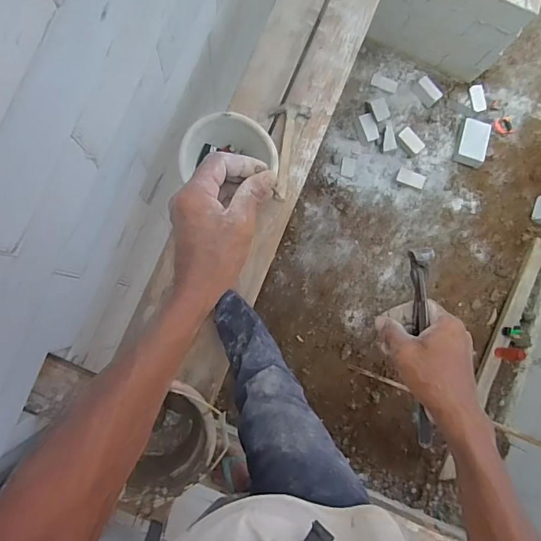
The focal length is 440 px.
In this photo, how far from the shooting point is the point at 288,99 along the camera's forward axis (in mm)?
1357

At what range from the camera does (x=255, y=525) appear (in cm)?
42.4

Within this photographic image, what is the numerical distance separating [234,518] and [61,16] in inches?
28.30

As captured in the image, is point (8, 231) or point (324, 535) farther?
point (8, 231)

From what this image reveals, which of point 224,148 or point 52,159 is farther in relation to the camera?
point 224,148

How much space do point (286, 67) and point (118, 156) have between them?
60.8 cm

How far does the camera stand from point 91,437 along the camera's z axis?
323mm

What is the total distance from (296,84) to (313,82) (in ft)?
0.184

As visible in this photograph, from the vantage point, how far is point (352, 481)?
58.2 centimetres

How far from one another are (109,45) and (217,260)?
68.1 centimetres

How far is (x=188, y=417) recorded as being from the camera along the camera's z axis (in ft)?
4.117

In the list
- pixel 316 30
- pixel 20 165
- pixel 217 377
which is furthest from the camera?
pixel 316 30

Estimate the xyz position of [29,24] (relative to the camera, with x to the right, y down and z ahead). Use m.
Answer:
(-0.330, -0.337, 0.596)

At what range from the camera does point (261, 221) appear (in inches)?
51.78

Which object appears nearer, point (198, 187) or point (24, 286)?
point (198, 187)

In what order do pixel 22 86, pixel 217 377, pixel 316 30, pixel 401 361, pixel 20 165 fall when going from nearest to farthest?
pixel 401 361
pixel 22 86
pixel 20 165
pixel 217 377
pixel 316 30

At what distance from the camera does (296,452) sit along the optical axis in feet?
2.153

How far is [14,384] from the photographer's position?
102.7cm

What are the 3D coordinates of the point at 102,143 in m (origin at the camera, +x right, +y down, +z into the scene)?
(-0.379, -0.287, 0.988)

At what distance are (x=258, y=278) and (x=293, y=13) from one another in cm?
87.5

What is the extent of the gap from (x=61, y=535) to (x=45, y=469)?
0.045 m

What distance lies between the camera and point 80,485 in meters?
0.315

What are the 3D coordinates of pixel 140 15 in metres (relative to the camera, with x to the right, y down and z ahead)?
(-0.279, -0.545, 0.932)
